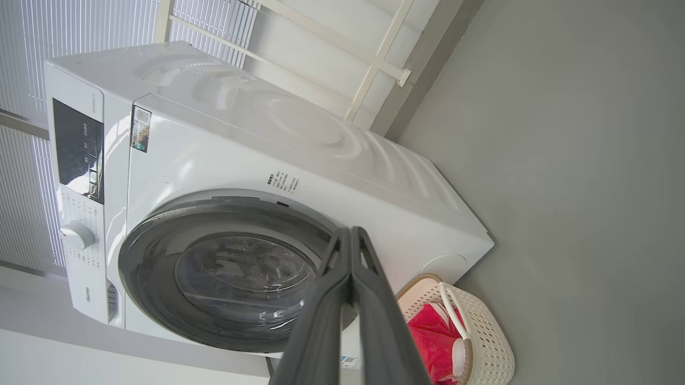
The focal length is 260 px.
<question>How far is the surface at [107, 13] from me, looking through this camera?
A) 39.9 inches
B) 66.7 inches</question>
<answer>A</answer>
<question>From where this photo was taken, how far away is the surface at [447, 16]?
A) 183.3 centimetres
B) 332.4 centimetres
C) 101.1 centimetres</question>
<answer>C</answer>
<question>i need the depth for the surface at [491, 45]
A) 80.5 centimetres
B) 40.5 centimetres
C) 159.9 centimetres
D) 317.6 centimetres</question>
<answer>A</answer>
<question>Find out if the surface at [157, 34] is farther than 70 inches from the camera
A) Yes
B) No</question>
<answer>B</answer>
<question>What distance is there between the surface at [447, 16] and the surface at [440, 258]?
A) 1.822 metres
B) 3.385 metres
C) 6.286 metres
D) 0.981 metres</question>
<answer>D</answer>
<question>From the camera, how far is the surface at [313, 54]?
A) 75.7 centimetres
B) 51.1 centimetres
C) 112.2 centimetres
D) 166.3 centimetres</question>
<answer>C</answer>
